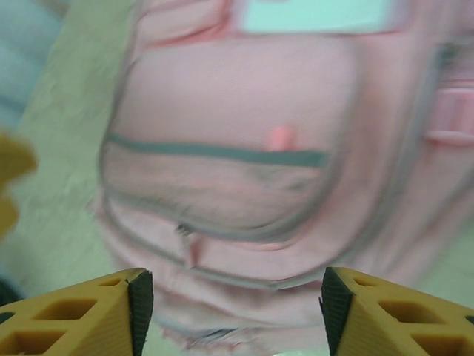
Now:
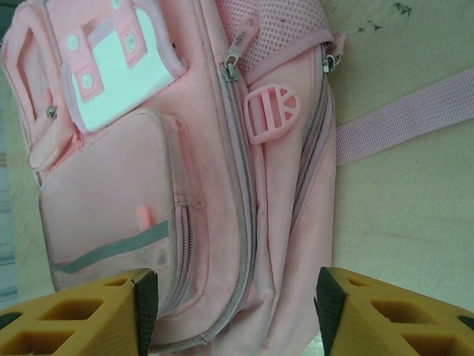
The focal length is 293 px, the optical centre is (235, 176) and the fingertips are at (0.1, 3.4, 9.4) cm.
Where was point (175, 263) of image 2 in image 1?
[311, 198]
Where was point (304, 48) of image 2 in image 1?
out of view
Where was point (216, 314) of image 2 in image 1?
[300, 270]
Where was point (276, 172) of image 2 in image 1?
[439, 174]
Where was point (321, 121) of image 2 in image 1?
out of view
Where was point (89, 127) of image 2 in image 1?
[248, 26]
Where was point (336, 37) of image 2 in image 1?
out of view
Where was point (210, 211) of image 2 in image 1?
[348, 171]
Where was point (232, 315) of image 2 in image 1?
[313, 279]
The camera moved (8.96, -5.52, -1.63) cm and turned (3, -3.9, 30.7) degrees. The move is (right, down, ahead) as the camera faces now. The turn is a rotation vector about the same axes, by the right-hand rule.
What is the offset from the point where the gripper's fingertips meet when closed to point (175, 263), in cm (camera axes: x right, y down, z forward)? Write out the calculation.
Same point in image 1: (311, 198)
Lens distortion: small
Without the rotation = (311, 198) rotated by (-3, 3.9, -30.7) degrees = (337, 165)
Disparity in x = 337 - 175 = 162 px
Pixels from centre = 337 - 235 = 102 px
Depth = (focal length × move right - pixels from centre × move ahead) / disparity = (293 × 8.96 - 102 × (-1.63)) / 162 = (2625.28 - (-166.26)) / 162 = 2791.54 / 162 = 17.2 cm
Right of the camera = (x - centre x) × depth / focal length = (175 - 235) × 17.2 / 293 = -3.5 cm
Down from the camera = (y - centre y) × depth / focal length = (263 - 176) × 17.2 / 293 = 5.1 cm
From the fingertips = (right, down, depth) - fingertips = (-3.5, 5.1, 17.2) - (0.1, 3.4, 9.4) = (-3.6, 1.7, 7.8) cm
Between the fingers? no
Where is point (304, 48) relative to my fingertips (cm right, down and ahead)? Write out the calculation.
Same point in image 1: out of view, so can't triangulate
Depth ≈ 17.3 cm
Right of the camera = (x - centre x) × depth / focal length = (304 - 235) × 17.3 / 293 = 4.1 cm
Down from the camera = (y - centre y) × depth / focal length = (48 - 176) × 17.3 / 293 = -7.6 cm
From the fingertips = (right, down, depth) - fingertips = (4.1, -7.6, 17.3) - (0.1, 3.4, 9.4) = (4.0, -11.0, 7.9) cm
Between the fingers? no
